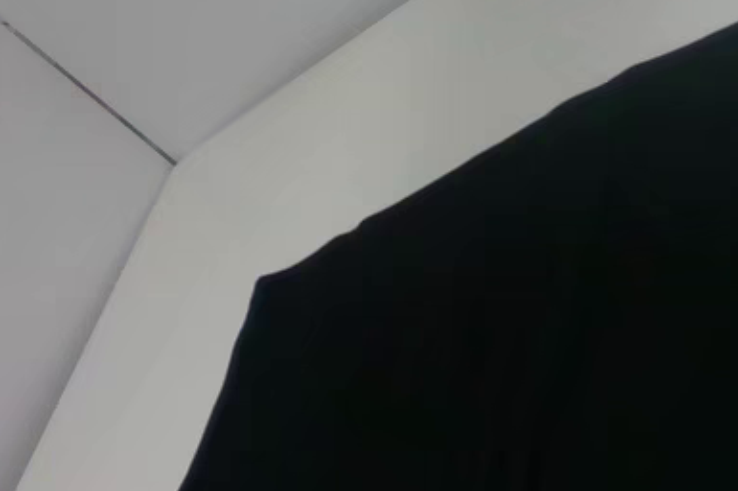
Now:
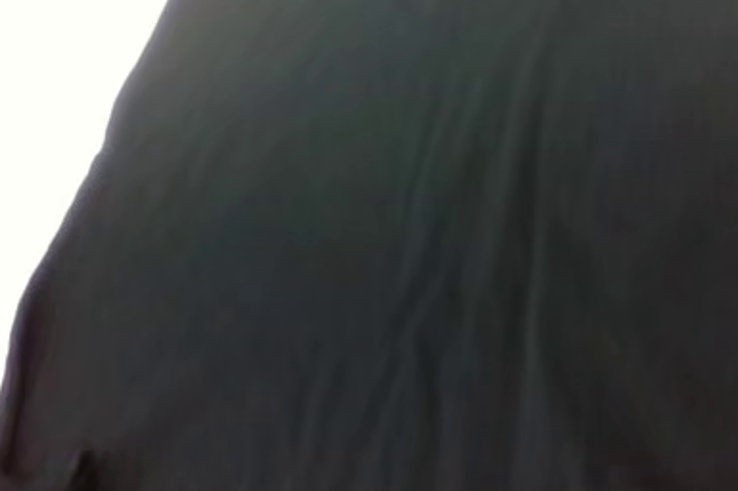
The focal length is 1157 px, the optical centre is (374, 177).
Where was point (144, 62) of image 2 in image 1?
[195, 473]
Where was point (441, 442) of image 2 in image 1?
out of view
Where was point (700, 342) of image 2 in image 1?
out of view
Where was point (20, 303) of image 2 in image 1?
out of view
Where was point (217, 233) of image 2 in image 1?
out of view
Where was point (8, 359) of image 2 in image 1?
out of view
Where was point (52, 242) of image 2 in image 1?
out of view
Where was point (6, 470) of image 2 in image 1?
out of view
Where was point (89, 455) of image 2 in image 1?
out of view
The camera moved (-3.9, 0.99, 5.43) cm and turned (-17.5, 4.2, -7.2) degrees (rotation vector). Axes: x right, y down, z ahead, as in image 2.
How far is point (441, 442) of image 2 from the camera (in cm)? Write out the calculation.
In image 1: out of view, so can't triangulate
Estimated depth ≈ 39.7 cm
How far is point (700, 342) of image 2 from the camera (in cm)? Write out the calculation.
In image 1: out of view, so can't triangulate
Estimated depth ≈ 35.9 cm
